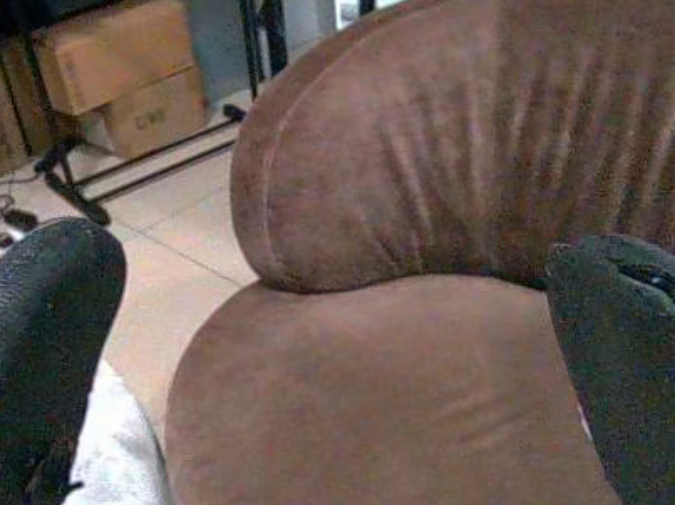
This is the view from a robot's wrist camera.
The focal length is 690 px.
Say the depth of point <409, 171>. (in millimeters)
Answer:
about 835mm
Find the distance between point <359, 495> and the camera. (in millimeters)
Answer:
about 597mm
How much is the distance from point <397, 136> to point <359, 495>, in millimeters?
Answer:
about 418mm
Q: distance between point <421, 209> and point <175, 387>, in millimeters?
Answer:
about 364mm
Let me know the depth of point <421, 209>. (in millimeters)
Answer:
about 854mm
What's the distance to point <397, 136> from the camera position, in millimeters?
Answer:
about 822mm
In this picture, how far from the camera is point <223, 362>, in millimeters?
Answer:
about 768mm
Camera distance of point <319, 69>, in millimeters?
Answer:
about 812mm
